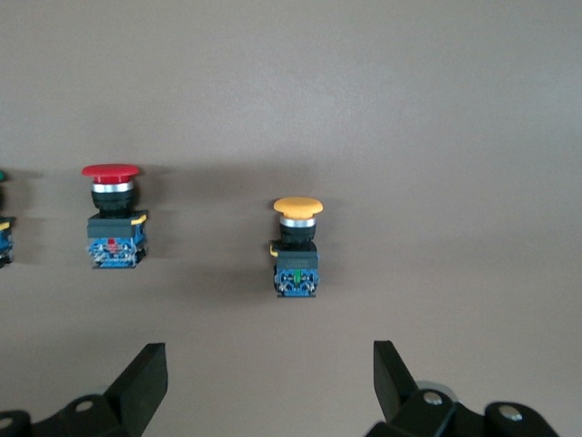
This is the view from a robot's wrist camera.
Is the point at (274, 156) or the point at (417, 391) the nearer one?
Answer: Comparing how far the point at (274, 156) and the point at (417, 391) are from the camera, the nearer is the point at (417, 391).
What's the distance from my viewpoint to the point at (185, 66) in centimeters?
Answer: The point at (185, 66) has a depth from the camera of 27.0cm.
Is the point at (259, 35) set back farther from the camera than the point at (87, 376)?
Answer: no
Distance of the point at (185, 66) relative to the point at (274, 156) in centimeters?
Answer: The direct distance between the point at (274, 156) and the point at (185, 66) works out to 9.6cm.
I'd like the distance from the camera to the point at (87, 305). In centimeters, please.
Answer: The distance from the camera to the point at (87, 305) is 30.3cm.
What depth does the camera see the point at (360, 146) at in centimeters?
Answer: By my estimate, the point at (360, 146) is 29.6cm from the camera.
